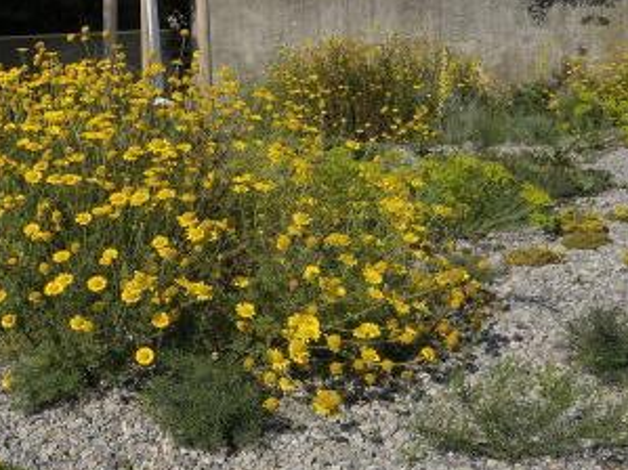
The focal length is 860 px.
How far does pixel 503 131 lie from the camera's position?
323 inches

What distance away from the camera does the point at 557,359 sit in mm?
3895

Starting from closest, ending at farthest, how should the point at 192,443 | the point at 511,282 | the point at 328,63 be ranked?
the point at 192,443
the point at 511,282
the point at 328,63

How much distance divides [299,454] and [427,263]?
149 cm

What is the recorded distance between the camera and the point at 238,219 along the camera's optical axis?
153 inches

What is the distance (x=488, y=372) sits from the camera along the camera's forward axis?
372cm

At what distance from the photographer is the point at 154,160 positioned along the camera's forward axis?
3728 millimetres

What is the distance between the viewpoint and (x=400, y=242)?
3890 mm

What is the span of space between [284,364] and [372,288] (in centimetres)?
55

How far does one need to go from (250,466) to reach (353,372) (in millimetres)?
836

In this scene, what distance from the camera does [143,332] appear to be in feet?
11.3

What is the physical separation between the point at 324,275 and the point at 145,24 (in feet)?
12.9

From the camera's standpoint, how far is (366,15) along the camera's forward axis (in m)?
10.7

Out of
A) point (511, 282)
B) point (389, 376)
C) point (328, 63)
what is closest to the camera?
point (389, 376)

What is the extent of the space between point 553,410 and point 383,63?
234 inches

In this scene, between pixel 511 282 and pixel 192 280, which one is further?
pixel 511 282

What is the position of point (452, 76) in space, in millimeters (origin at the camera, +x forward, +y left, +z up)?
(9024, -1315, 1587)

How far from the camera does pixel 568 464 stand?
312 cm

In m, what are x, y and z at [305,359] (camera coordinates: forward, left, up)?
(3.08, 0.04, -0.44)

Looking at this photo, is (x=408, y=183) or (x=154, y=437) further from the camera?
(x=408, y=183)

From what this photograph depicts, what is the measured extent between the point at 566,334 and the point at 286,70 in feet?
17.7

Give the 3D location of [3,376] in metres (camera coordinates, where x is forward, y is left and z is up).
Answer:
(3.51, 1.32, -0.61)

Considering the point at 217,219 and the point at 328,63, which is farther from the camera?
the point at 328,63
